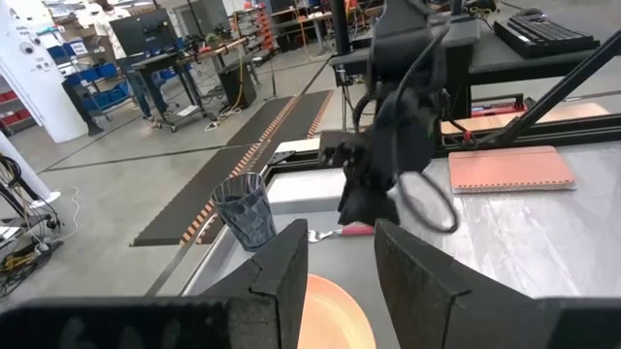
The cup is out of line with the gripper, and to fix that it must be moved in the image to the right.
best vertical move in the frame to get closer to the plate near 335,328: down
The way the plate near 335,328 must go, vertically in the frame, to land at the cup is up.
